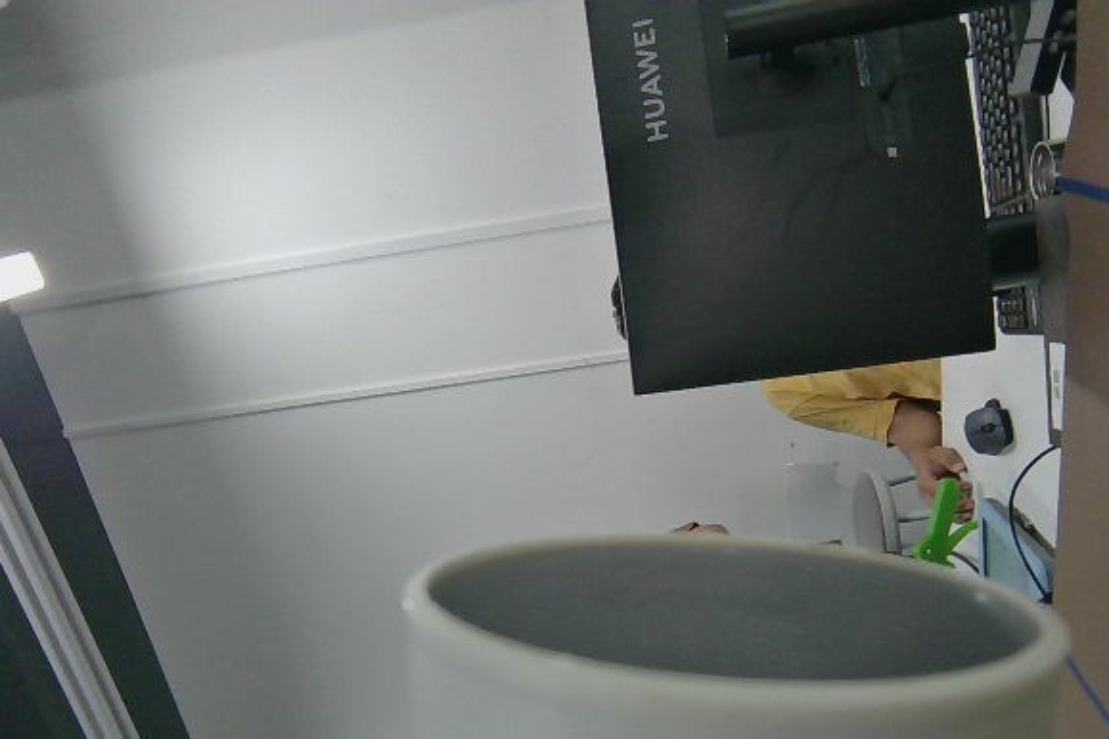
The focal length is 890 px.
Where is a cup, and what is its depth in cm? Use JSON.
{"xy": [665, 726], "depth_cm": 9.1}
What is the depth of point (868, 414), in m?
1.731
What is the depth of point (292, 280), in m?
2.668
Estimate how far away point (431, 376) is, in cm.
276.5
